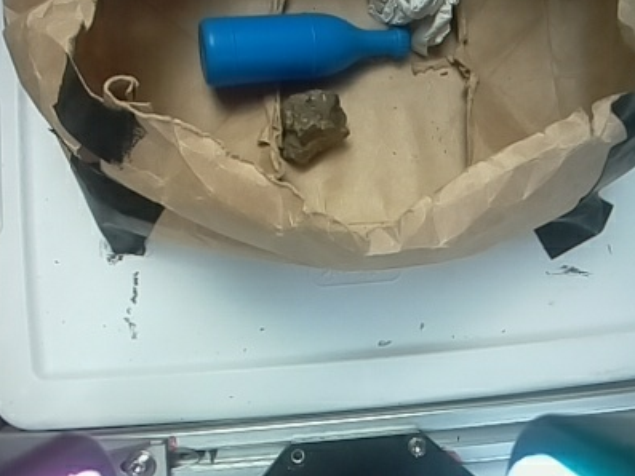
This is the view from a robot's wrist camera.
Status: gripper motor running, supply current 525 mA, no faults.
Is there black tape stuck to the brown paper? Yes, there are pieces of black tape on the brown paper.
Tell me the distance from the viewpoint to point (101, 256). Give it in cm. 28.4
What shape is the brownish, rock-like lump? It is an irregular, chunky lump with a rough surface.
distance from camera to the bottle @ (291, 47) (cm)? 26.7
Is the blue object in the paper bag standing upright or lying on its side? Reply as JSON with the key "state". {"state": "lying on its side"}
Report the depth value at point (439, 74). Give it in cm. 29.6
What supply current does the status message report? 525 mA
